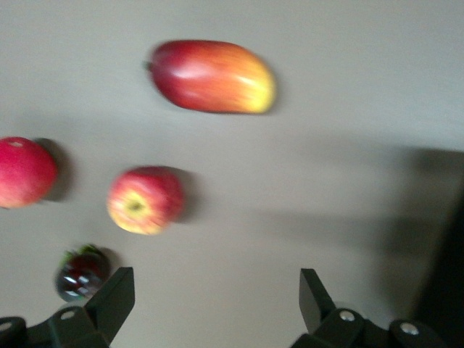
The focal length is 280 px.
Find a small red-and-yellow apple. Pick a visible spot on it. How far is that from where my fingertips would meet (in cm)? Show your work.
Where the fingertips would meet: pixel (216, 283), depth: about 16.4 cm
Small red-and-yellow apple: pixel (146, 196), depth: about 26.8 cm
Forward = object depth - fingertip depth = 26.8 - 16.4 = 10.4 cm
Right of the fingertips: about -7.4 cm
Down from the fingertips: about -4.4 cm
Distance = sqrt(forward^2 + right^2 + down^2) = sqrt(10.4^2 + (-7.4)^2 + (-4.4)^2) = 13.5 cm
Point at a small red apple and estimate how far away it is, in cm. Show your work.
Location: (27, 167)
Edge pixels: (29, 140), (29, 204)
Size in the image = 204 - 140 = 64 px
Actual size: about 7.1 cm
Distance from the camera = focal length * actual size / size in the image = 280 * 7.1 / 64 = 31.1 cm
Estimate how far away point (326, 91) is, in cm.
28.3
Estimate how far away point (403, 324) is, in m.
0.098
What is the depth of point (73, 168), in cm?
34.4
